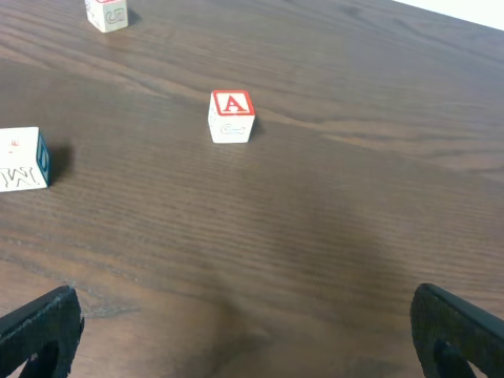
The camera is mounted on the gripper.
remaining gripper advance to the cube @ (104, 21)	29.4 cm
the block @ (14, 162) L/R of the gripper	left
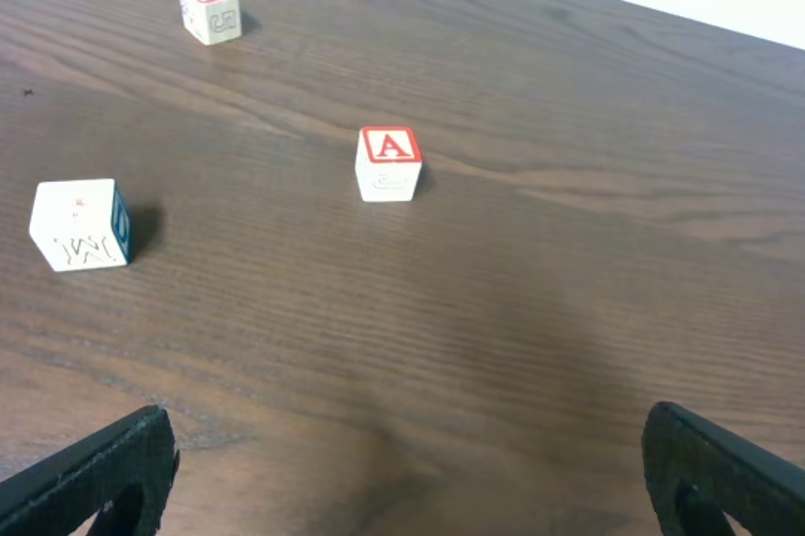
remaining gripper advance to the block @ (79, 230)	11.8 cm
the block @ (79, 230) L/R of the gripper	left
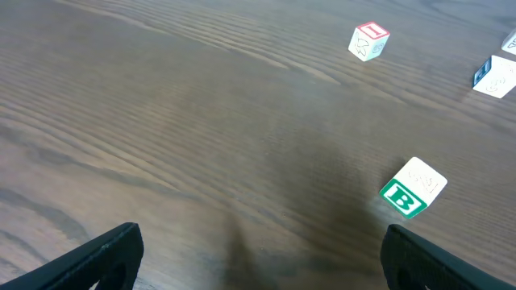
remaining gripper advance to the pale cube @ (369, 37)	25.1 cm
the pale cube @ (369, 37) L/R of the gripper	right
